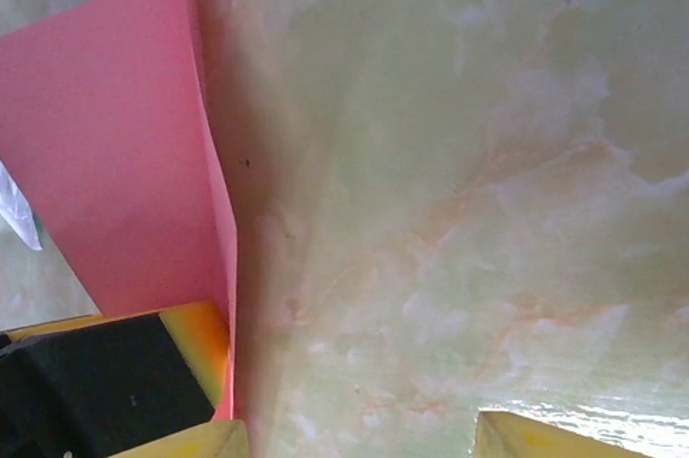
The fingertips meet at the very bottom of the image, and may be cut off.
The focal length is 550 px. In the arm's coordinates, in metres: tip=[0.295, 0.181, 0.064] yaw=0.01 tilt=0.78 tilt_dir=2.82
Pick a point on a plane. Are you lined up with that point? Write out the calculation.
Plane: at (106, 154)
Where the gripper would land if lowered straight down: (508, 344)
Gap right in the image ≈ -0.138 m
Gap up in the image ≈ 0.041 m
Image right, in the arm's axes = (cos(yaw), sin(yaw)) = (cos(0.01), sin(0.01)) = (1.000, 0.010)
Image up, in the arm's axes = (-sin(yaw), cos(yaw)) = (-0.010, 1.000)
Move = gap right * image right + gap up * image up = -0.138 * (1.000, 0.010) + 0.041 * (-0.010, 1.000) = (-0.138, 0.040) m
New position = tip + move = (0.295, 0.181) + (-0.138, 0.040) = (0.157, 0.221) m
Length of the move = sqrt((-0.138)^2 + 0.040^2) = 0.144 m
Lined up (within 0.02 m)? 0.144 >= 0.02, so no
